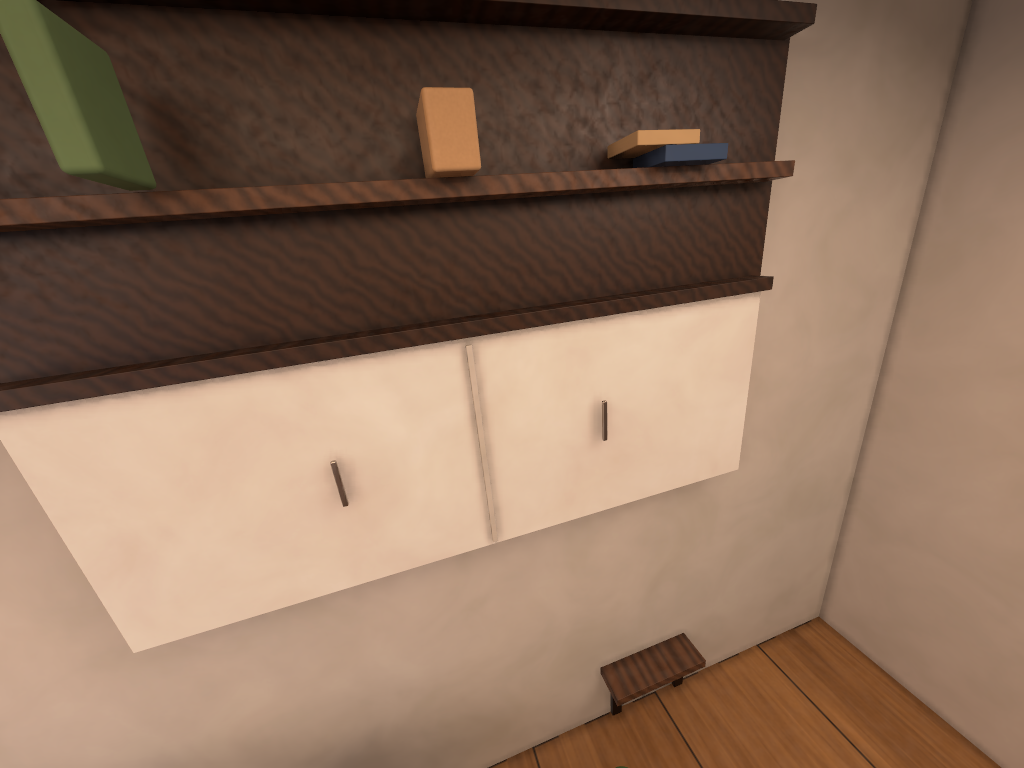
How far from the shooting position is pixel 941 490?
5.041 ft

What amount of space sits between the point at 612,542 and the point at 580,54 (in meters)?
1.533

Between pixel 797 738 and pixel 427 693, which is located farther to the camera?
pixel 797 738

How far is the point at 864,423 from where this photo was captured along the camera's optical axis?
1742 millimetres

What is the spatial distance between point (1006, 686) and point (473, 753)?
2.123 metres

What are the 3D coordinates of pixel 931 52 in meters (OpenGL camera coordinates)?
(1.380, 1.091, -1.242)

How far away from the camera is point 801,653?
1989 mm

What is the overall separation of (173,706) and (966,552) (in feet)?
9.379

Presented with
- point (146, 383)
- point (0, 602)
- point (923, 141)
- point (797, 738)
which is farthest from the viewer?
point (797, 738)

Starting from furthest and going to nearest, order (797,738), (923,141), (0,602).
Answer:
(797,738) → (923,141) → (0,602)

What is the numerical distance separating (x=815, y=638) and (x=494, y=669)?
1826 millimetres

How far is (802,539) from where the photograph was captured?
187.6 centimetres

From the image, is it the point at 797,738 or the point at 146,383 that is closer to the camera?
the point at 146,383

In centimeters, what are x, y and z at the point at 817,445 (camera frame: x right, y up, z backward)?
(136.5, -27.5, -168.6)

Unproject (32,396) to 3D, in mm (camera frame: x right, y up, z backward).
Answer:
(-896, -23, -705)

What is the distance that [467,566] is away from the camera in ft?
4.278

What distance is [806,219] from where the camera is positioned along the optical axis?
4.243 ft

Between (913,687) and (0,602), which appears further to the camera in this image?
(913,687)

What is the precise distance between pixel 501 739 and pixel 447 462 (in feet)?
4.829

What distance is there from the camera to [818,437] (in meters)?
1.671

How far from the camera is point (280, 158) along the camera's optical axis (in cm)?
77.3

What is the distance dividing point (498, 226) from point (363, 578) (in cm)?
101.9

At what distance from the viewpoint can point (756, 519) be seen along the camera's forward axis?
1.715 metres
